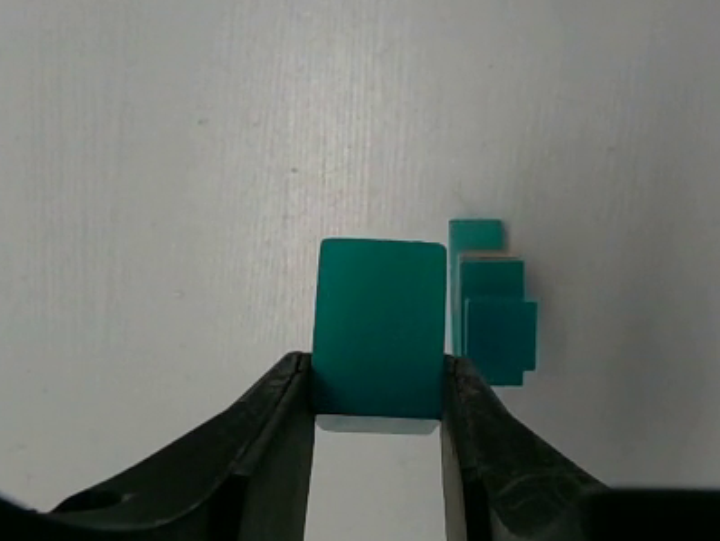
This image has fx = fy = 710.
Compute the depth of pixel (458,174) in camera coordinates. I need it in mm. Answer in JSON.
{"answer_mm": 356}

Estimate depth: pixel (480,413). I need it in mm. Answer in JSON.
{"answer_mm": 105}

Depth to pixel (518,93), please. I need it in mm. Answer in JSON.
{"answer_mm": 349}

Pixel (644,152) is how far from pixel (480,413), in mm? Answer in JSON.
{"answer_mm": 279}

